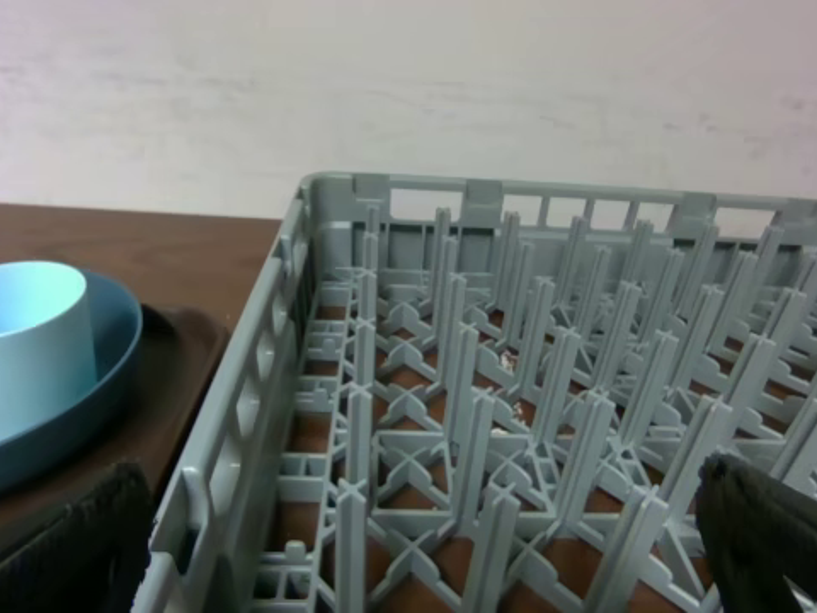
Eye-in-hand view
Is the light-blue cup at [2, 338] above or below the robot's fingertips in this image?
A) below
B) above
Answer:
B)
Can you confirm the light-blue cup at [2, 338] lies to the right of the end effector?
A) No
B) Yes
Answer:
A)
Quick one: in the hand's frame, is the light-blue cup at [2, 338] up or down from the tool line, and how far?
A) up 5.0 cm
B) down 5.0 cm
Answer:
B)
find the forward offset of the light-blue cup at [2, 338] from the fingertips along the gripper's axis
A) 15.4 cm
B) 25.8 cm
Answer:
A)
